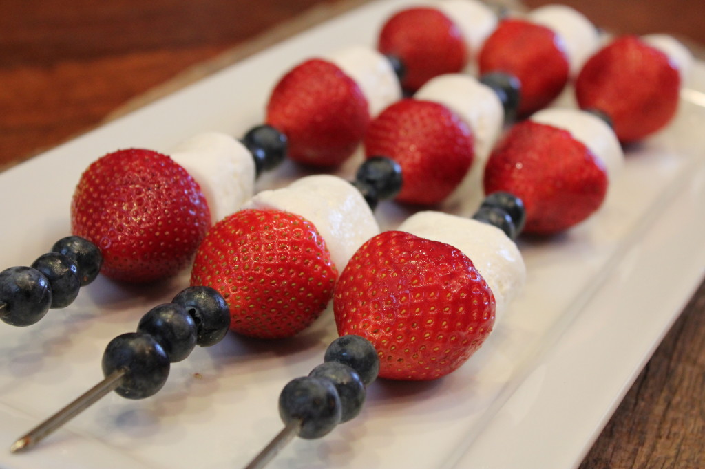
The physical width of the dark blue blueberry seen at column 137, row 364 comes out to fourteen millimetres.
The span of the red strawberry seen at column 414, row 304 from edge to edge is thirty-five millimetres.
Measured end to end, the white marshmallow seen at column 325, row 211 is approximately thirty-one millimetres.
Of the two, the metal skewer stick seen at column 69, row 412 and the white marshmallow seen at column 325, row 211, the farther is the white marshmallow.
In camera coordinates, the red strawberry seen at column 414, row 304 has a depth of two hundred seventy-five millimetres.
